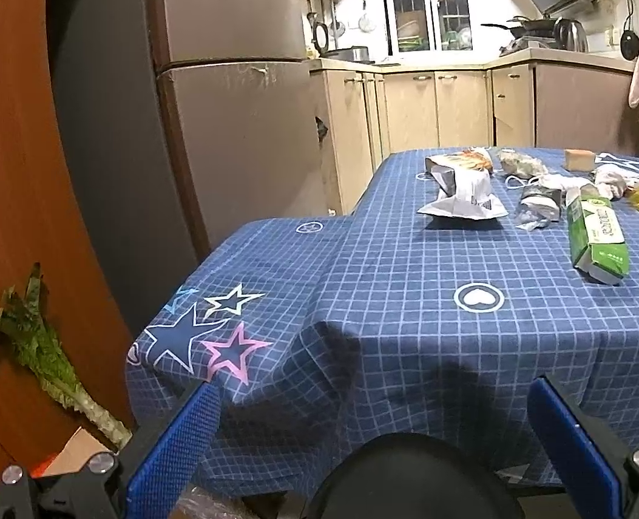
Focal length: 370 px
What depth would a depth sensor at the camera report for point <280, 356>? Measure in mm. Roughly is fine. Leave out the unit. 321
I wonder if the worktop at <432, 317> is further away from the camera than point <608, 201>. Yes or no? No.
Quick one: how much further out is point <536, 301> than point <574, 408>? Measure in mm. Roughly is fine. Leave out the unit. 155
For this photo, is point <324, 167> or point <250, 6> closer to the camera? point <250, 6>
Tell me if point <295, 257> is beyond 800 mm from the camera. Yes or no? No.
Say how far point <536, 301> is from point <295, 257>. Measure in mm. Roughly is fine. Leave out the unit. 328
